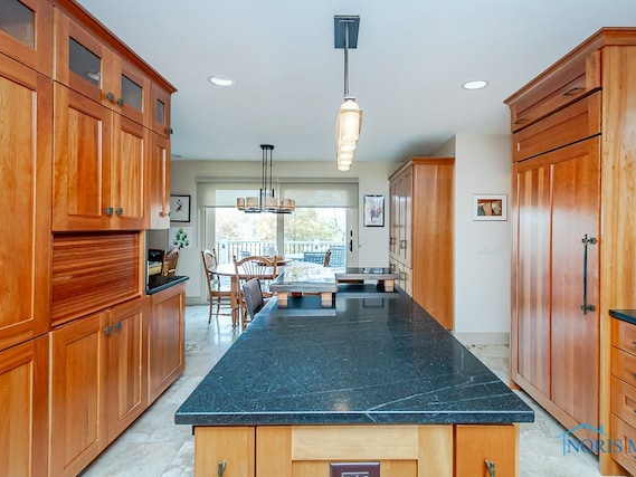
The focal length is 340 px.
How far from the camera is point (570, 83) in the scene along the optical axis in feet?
6.46

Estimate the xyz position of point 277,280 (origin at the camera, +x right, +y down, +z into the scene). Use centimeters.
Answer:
(-25, 27, 211)

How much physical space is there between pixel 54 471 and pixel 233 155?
167 inches

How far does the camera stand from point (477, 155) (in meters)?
3.77

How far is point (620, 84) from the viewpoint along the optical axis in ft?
5.68

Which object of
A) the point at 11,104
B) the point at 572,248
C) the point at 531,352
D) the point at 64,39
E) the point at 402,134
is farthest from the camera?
the point at 402,134

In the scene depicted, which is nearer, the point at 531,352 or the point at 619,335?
the point at 619,335

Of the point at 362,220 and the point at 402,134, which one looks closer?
the point at 402,134

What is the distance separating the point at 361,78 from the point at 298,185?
123 inches

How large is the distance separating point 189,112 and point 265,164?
7.12 feet

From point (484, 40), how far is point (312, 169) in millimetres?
3672

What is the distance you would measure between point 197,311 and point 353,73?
428 centimetres

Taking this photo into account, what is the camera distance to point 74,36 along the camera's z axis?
1630 millimetres

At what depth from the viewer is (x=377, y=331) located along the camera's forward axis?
1433 mm

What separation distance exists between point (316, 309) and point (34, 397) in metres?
1.28

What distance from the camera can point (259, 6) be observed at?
166cm

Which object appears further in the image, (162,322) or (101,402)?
(162,322)

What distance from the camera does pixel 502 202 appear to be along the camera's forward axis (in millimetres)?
3774

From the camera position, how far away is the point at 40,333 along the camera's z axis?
1.47 meters

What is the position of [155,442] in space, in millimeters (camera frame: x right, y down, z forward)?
(-993, 1255, 2086)

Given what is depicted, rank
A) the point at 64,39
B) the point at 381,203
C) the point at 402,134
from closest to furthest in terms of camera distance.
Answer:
the point at 64,39 → the point at 402,134 → the point at 381,203

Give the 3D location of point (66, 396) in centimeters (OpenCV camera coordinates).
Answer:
(-118, 74, 160)

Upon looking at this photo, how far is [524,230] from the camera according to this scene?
248 centimetres
